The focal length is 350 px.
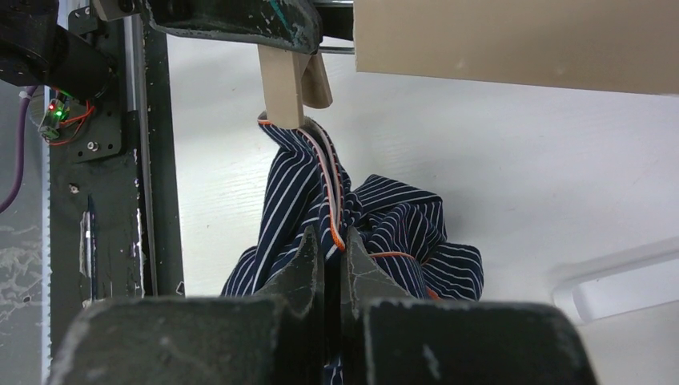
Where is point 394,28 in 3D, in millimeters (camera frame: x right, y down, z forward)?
(18, -54, 112)

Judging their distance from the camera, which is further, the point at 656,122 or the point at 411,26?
the point at 656,122

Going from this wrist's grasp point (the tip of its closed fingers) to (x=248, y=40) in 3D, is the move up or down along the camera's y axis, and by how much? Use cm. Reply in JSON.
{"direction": "up", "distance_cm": 7.7}

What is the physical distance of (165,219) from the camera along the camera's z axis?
1.247ft

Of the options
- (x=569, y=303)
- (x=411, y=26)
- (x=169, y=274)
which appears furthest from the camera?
(x=169, y=274)

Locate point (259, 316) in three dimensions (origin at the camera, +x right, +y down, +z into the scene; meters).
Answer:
(-0.008, 0.012, 0.033)

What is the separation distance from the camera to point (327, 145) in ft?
0.524

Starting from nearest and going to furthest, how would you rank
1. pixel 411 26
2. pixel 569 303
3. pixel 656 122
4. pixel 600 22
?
pixel 600 22, pixel 411 26, pixel 569 303, pixel 656 122

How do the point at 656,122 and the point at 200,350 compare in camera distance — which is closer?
the point at 200,350

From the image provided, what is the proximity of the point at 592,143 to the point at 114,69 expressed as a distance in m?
0.502

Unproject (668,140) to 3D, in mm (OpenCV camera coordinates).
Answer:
(280, -45, 291)

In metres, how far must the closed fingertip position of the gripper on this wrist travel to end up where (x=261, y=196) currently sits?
0.219

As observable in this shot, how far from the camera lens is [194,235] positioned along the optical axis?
1.189 feet

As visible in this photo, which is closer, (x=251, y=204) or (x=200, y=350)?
(x=200, y=350)

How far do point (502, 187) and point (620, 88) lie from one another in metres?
0.237

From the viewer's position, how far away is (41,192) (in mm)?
404

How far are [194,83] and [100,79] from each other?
0.104 meters

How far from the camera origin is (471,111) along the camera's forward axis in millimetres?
325

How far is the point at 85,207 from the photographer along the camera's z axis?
0.386 m

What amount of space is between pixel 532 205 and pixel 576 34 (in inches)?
9.82

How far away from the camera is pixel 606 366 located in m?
0.276

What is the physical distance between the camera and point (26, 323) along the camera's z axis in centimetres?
38.1

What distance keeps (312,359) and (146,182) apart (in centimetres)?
39.4

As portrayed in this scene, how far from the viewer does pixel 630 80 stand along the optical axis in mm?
85

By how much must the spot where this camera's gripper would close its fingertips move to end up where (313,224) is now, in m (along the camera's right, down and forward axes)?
(-0.009, -0.004, -0.002)

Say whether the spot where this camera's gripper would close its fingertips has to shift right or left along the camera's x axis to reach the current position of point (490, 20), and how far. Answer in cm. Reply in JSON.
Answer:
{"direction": "right", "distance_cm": 4.4}
